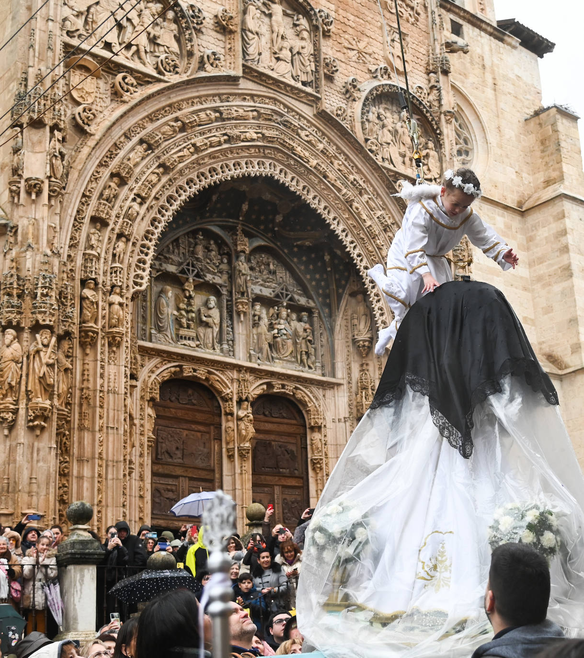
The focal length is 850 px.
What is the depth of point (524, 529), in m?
3.773
